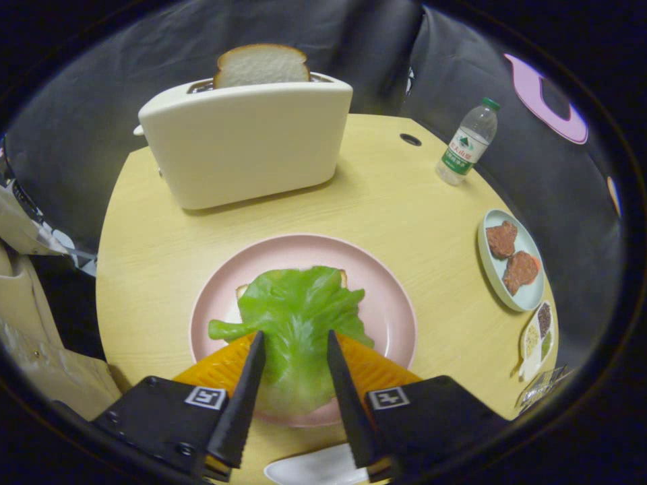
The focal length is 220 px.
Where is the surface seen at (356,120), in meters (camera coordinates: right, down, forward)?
(0.084, -0.332, 0.444)

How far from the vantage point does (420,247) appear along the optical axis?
0.267 meters

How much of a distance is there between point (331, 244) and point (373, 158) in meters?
0.240

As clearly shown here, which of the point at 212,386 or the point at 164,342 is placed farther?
the point at 164,342

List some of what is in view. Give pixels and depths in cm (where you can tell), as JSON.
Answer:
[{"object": "water bottle", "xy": [468, 143]}, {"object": "leafy greens", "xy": [299, 306], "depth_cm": 14.9}, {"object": "pink plate", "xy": [387, 296], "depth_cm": 20.2}, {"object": "bread slice", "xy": [240, 291], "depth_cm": 17.4}, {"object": "cream toaster", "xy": [245, 145], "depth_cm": 18.2}, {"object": "pale blue tray", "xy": [532, 296]}]

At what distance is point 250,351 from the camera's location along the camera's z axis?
0.349 ft

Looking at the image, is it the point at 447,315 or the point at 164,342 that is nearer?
the point at 164,342

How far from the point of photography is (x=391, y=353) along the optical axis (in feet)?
0.579

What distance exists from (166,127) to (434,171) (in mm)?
433

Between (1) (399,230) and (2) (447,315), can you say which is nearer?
(2) (447,315)

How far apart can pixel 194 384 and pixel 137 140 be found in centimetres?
74.4

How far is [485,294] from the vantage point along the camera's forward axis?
0.244 m

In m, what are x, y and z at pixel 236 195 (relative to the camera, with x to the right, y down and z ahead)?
(-0.101, -0.064, 0.238)

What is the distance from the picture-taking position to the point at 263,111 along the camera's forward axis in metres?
0.155

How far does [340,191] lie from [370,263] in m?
0.136

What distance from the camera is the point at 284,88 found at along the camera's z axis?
0.141m

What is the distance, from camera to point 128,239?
200 millimetres

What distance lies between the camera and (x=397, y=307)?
194mm
